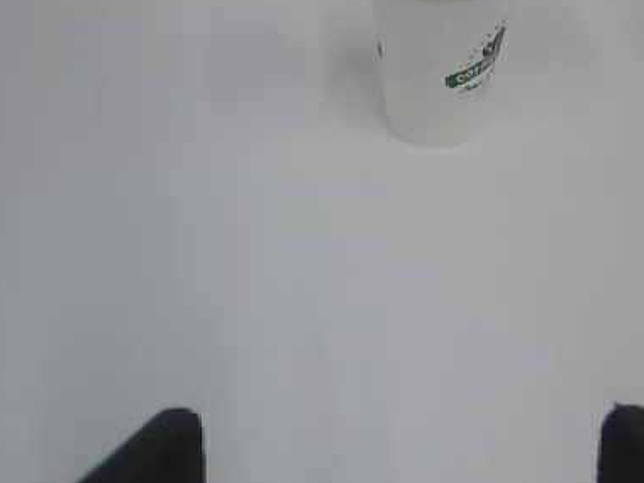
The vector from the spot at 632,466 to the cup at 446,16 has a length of 32.4 centimetres.
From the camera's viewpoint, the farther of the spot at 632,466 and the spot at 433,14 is the spot at 433,14.
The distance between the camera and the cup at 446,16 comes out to 39.6 centimetres.
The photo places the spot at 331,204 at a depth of 46.2 centimetres.
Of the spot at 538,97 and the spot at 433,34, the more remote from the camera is the spot at 538,97.
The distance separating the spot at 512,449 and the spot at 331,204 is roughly 16.9 centimetres.
